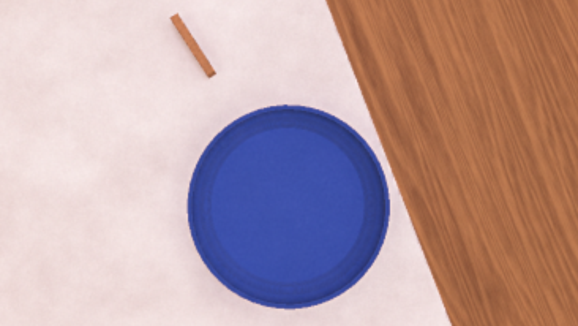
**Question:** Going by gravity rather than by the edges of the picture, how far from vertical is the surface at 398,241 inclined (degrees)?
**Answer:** 90°

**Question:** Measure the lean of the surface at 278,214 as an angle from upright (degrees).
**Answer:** 90°

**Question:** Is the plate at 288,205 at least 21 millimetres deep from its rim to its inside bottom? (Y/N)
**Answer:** N

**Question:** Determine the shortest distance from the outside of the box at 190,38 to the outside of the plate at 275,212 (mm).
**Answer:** 39 millimetres

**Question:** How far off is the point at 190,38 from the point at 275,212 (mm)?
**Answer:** 142 millimetres

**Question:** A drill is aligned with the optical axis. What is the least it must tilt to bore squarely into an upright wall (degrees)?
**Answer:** 88°

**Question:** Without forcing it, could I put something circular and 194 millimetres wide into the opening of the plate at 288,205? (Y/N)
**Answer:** N

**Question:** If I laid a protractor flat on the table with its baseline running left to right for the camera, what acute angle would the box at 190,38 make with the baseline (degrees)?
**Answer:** 57°

